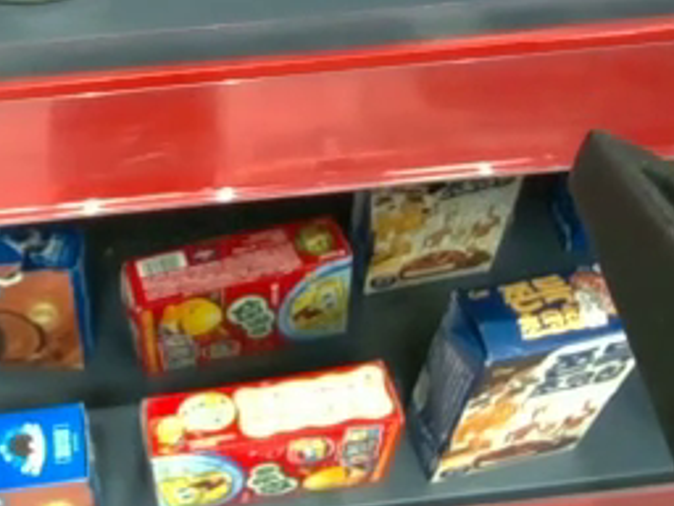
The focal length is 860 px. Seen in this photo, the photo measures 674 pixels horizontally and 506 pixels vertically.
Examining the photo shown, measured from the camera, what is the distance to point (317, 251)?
58.8 cm

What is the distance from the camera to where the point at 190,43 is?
228 millimetres

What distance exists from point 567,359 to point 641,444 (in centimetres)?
15.5

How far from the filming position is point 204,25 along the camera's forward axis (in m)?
0.229

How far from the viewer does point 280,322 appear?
2.015 feet

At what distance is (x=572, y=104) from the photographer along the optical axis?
0.256 meters

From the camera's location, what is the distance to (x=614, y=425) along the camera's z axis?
0.630 meters

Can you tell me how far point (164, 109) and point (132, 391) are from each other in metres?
0.415

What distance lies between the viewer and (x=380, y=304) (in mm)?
665

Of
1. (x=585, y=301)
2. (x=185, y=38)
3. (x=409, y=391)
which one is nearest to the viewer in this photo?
(x=185, y=38)

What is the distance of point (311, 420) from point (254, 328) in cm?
10.9

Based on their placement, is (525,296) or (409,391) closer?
(525,296)

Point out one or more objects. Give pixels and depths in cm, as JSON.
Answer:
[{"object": "red shelf lip", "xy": [380, 112], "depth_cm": 24.3}]

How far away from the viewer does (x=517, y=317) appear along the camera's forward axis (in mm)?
498

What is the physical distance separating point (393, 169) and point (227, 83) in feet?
0.181

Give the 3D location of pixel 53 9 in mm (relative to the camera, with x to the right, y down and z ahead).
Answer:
(-78, -68, 228)

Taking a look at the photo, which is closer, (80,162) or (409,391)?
(80,162)

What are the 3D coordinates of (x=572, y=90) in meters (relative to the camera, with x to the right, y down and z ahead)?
(0.064, -0.045, 0.254)
